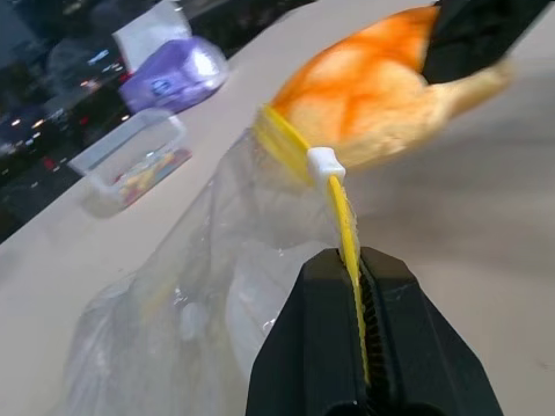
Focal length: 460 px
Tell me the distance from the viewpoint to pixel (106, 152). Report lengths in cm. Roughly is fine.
52 centimeters
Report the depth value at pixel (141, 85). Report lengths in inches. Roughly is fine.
23 inches
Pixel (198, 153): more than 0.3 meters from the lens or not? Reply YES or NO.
YES
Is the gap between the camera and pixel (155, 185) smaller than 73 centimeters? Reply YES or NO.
YES
